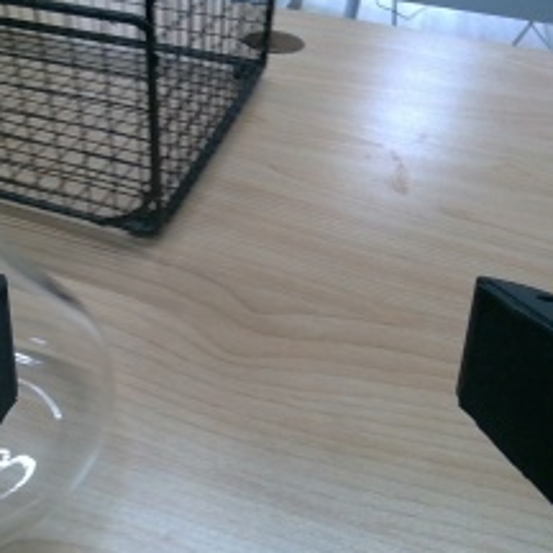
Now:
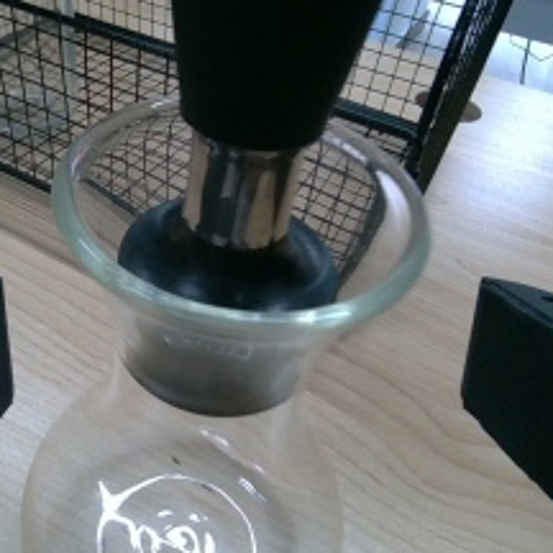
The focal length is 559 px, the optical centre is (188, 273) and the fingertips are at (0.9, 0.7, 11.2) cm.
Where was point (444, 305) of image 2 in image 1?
[258, 206]
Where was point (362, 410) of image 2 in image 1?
[172, 302]
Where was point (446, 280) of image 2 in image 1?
[262, 184]
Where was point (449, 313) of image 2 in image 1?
[262, 211]
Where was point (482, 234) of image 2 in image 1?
[297, 142]
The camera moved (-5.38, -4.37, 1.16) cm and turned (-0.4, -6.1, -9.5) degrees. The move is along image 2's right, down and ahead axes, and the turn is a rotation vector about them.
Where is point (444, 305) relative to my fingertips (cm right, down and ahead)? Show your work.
Same point in image 1: (258, 206)
Lens distortion: small
With the camera's turn undone = (258, 206) rotated by (0.4, 6.1, 9.5) degrees = (330, 218)
Parallax in x = 330 - 444 = -114 px
Pixels from centre = 330 - 188 = 142 px
Depth = (focal length * move right - pixels from centre * move ahead) / parallax = (559 * (-5.38) - 142 * 1.16) / (-114) = (-3007.42 - 164.72) / (-114) = -3172.14 / (-114) = 27.8 cm
Right of the camera = (x - centre x) * depth / focal length = (444 - 188) * 27.8 / 559 = 12.7 cm
Down from the camera = (y - centre y) * depth / focal length = (305 - 273) * 27.8 / 559 = 1.6 cm
From the fingertips = (right, down, depth) - fingertips = (12.7, 1.6, 27.8) - (0.9, 0.7, 11.2) = (11.8, 0.9, 16.6) cm
Is that point where the fingertips would close? no
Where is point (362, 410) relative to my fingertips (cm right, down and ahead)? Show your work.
Same point in image 1: (172, 302)
Lens distortion: small
With the camera's turn undone = (172, 302) rotated by (0.4, 6.1, 9.5) degrees = (227, 300)
Parallax in x = 227 - 362 = -135 px
Pixels from centre = 227 - 188 = 39 px
Depth = (focal length * move right - pixels from centre * move ahead) / parallax = (559 * (-5.38) - 39 * 1.16) / (-135) = (-3007.42 - 45.24) / (-135) = -3052.66 / (-135) = 22.6 cm
Right of the camera = (x - centre x) * depth / focal length = (362 - 188) * 22.6 / 559 = 7.0 cm
Down from the camera = (y - centre y) * depth / focal length = (410 - 273) * 22.6 / 559 = 5.5 cm
From the fingertips = (right, down, depth) - fingertips = (7.0, 5.5, 22.6) - (0.9, 0.7, 11.2) = (6.1, 4.8, 11.4) cm
Is that point where the fingertips would close? no
